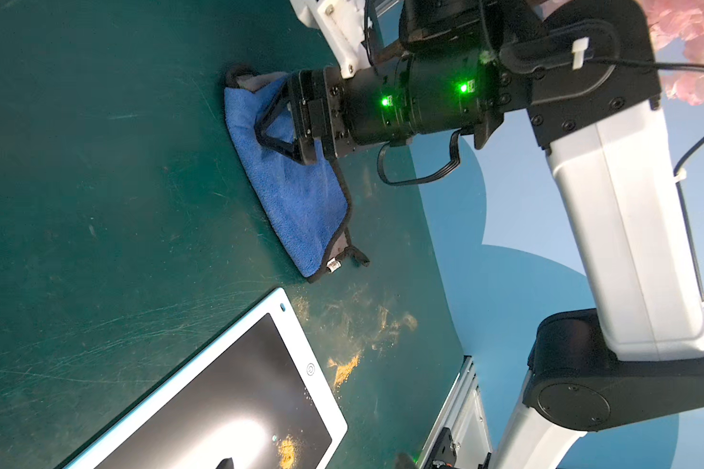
Operator: The tablet at (246,403) — how far ahead of the fingertips along the approach axis (inches)? No need to be exact.
Robot: 6
